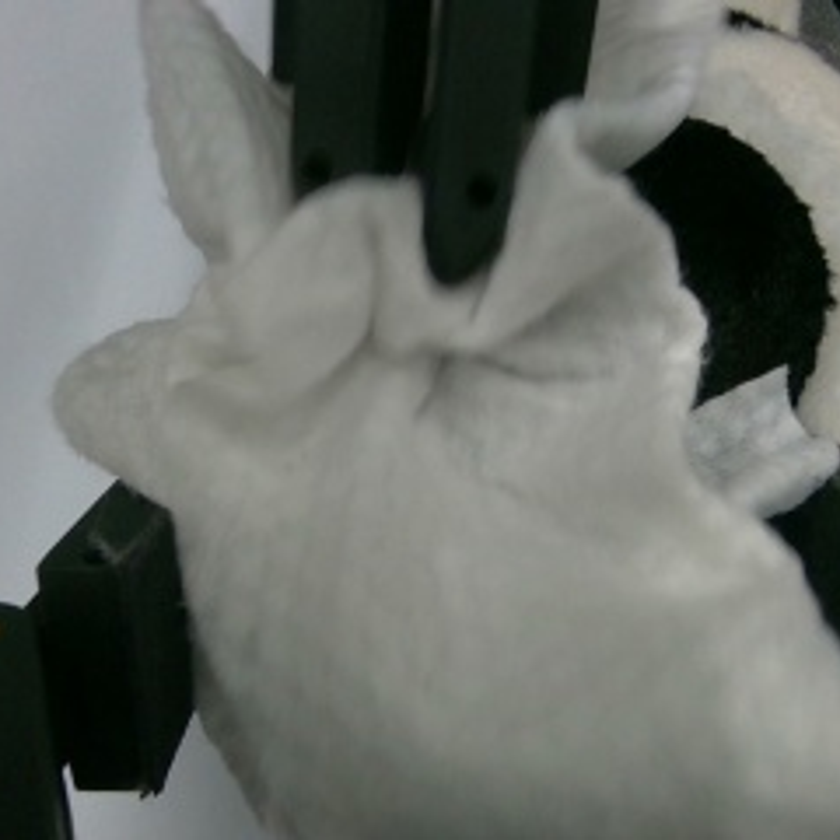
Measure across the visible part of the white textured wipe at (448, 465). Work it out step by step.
Real size ≈ 5.2 cm
Edge pixels: (188, 587), (699, 349)
Size in pixels = sqrt((699 - 188)^2 + (587 - 349)^2) = 564 px
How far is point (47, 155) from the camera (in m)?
0.288
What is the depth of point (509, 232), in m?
0.062
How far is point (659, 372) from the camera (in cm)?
6.2
